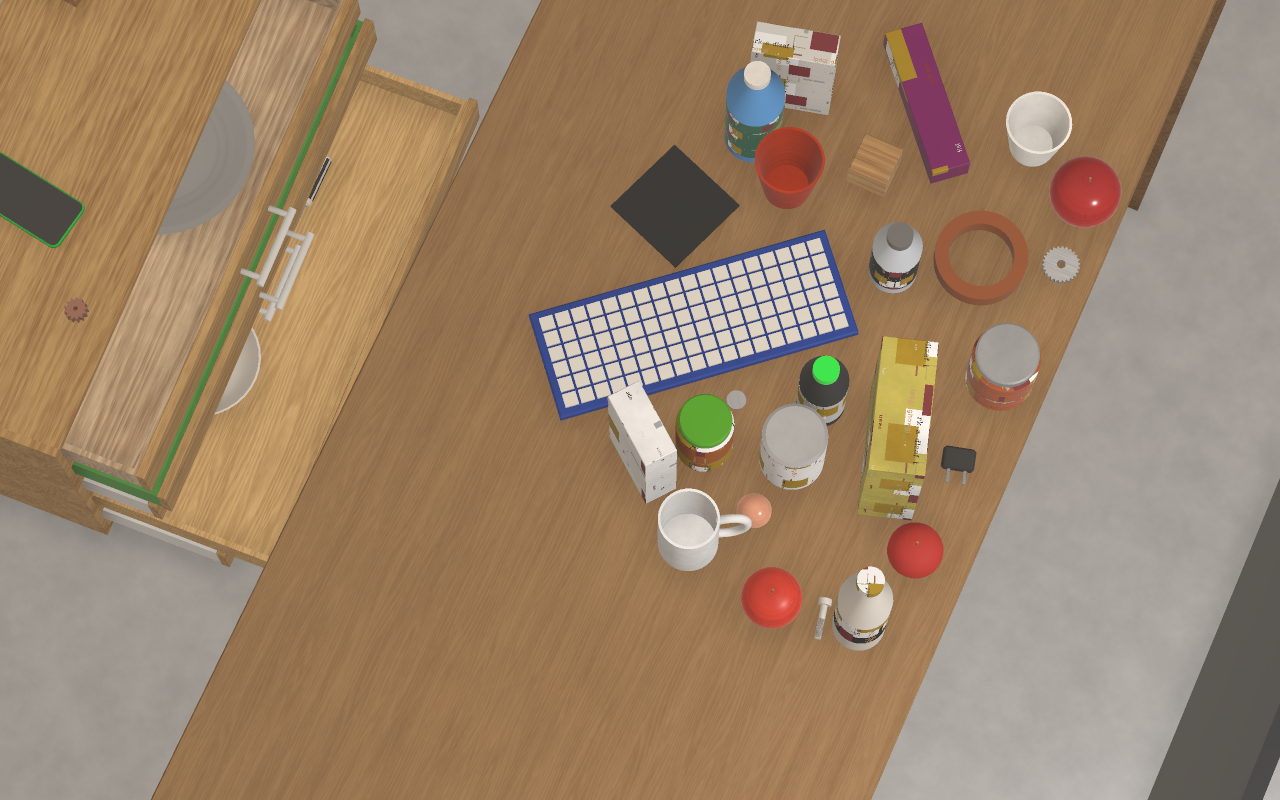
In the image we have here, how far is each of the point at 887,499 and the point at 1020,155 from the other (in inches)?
17.90

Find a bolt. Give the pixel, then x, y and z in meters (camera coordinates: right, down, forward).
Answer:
[822, 615], at (0.205, 0.243, 3.880)

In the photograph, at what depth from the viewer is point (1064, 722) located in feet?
15.652

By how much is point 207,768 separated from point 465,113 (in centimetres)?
130.0

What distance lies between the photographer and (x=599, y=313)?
397.0 cm

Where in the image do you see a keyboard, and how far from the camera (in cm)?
[694, 323], 397.0 cm

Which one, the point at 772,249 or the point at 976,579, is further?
the point at 976,579

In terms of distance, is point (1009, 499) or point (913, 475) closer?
point (913, 475)

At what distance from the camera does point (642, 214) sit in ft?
13.176

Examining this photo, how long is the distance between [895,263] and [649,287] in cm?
29.1

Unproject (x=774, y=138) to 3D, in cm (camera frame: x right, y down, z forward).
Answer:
(15.5, -30.0, 396.1)

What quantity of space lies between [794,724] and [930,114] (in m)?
0.731

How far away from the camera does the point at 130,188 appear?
14.841 feet

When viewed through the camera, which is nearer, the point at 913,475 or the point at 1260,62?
the point at 913,475

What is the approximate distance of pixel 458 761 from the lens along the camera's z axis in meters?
3.850

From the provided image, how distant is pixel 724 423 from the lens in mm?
3836

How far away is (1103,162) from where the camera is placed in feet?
13.021

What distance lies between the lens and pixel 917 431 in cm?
373.4

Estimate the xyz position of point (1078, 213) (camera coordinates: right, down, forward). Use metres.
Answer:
(0.503, -0.214, 3.956)
